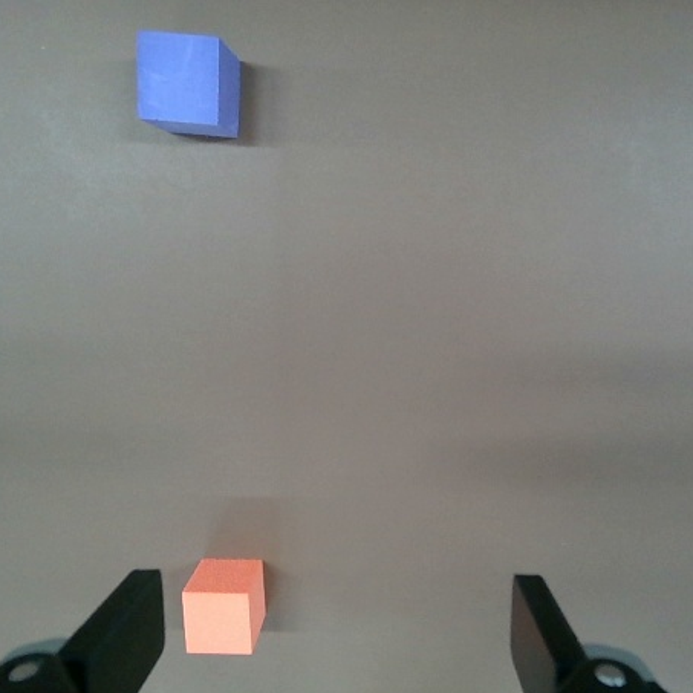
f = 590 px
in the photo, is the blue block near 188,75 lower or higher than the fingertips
higher
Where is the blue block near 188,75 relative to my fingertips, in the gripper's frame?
left 12.6 centimeters; up 24.1 centimeters; forward 29.4 centimeters
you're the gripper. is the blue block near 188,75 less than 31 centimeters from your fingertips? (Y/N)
N
